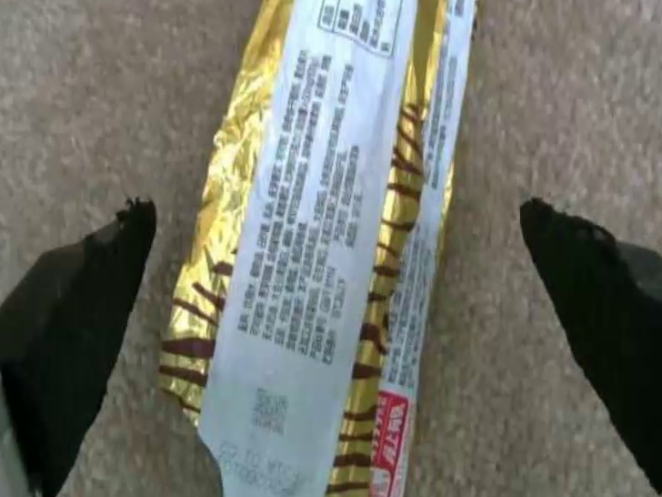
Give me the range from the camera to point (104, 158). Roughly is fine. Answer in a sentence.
Point (104, 158) appears at a camera distance of 13 cm.
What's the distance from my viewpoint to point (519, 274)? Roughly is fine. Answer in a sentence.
From the viewpoint of this photo, point (519, 274) is 14 cm away.
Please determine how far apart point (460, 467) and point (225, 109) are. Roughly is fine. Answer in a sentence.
Point (225, 109) lies at a distance from point (460, 467) of about 11 cm.
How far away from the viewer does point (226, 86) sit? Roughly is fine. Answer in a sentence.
Along the camera's viewing axis, point (226, 86) is 14 cm out.
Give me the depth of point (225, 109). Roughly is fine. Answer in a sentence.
The z-distance from the camera to point (225, 109) is 14 cm.
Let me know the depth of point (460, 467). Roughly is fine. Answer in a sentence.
The depth of point (460, 467) is 13 cm.
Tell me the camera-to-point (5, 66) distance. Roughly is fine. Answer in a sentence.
The distance from the camera to point (5, 66) is 13 cm.
